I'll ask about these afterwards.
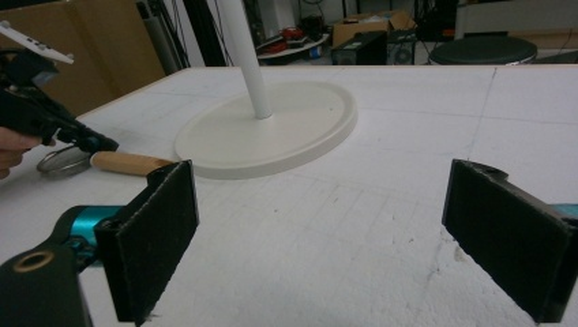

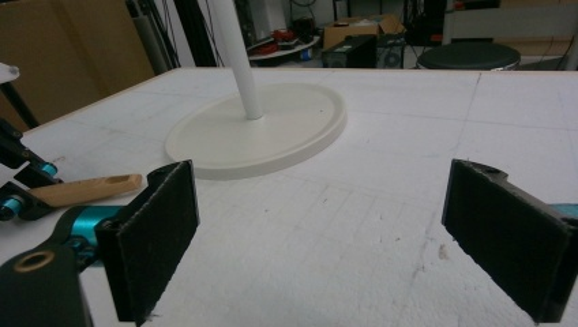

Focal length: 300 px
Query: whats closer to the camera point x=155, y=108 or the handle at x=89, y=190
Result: The handle at x=89, y=190 is closest.
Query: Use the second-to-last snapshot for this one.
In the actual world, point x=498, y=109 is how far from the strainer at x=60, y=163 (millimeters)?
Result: About 488 mm, straight-line.
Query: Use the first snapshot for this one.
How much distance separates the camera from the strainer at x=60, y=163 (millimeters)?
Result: The camera is 366 mm from the strainer at x=60, y=163.
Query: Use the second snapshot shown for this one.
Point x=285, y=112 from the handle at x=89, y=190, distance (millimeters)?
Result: Best guess: 206 mm.
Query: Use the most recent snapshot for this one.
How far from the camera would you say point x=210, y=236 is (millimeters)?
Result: Its depth is about 207 mm.
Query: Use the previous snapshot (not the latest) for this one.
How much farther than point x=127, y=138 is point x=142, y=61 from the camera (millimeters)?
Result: Point x=142, y=61 sits 1317 mm further back.
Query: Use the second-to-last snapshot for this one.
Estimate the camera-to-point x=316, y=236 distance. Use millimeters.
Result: It's 188 mm away.
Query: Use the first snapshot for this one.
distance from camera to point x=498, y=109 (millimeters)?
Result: Around 269 mm.
